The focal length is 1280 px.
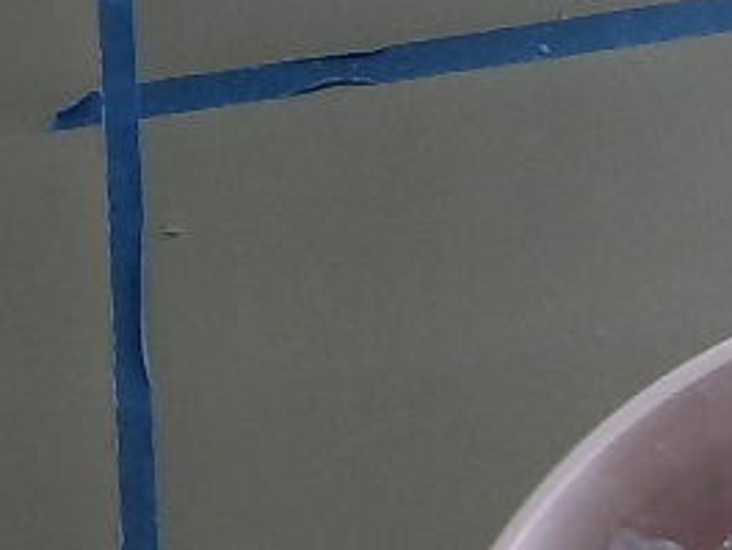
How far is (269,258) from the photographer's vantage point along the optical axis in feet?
1.099

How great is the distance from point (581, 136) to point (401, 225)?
52 millimetres

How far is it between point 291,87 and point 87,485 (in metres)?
0.116

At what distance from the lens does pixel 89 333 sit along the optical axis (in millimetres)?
340

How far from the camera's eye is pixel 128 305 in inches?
13.39

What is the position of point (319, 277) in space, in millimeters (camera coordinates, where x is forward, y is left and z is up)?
(331, 12, -1)

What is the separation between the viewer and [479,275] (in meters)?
0.323

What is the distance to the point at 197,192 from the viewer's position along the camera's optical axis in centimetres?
34.3

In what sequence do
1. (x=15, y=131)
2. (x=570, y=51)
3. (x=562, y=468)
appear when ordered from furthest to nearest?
(x=15, y=131) > (x=570, y=51) > (x=562, y=468)

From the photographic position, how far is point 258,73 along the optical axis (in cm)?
34.6

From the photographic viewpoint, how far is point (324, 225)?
33.4 centimetres

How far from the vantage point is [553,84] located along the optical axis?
12.98 inches

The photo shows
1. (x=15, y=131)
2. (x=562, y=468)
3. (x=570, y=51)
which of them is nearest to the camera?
(x=562, y=468)

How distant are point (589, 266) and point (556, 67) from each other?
54 mm

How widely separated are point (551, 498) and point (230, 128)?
0.547 feet

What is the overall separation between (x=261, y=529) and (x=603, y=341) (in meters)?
0.097

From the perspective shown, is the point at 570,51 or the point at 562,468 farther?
the point at 570,51

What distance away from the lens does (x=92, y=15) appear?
0.359 meters

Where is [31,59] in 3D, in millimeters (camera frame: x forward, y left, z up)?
(360, 91, 59)

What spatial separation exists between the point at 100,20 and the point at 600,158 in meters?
0.142

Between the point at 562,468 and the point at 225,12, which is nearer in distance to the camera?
the point at 562,468

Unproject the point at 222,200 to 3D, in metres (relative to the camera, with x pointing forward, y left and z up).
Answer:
(0.341, 0.037, 0.020)

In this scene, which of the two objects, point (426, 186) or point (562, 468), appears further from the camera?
point (426, 186)
